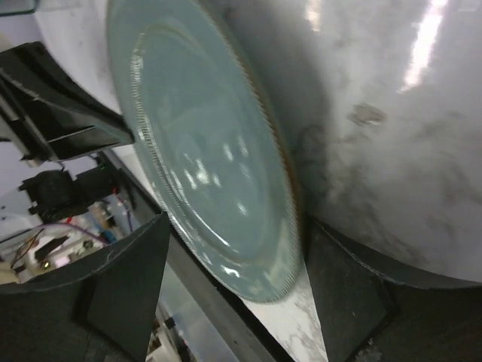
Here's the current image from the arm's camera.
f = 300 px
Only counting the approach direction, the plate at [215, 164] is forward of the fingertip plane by 52 mm.
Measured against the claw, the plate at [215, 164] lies left.
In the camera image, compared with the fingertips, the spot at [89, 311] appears lower.
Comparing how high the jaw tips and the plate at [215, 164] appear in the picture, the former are lower.
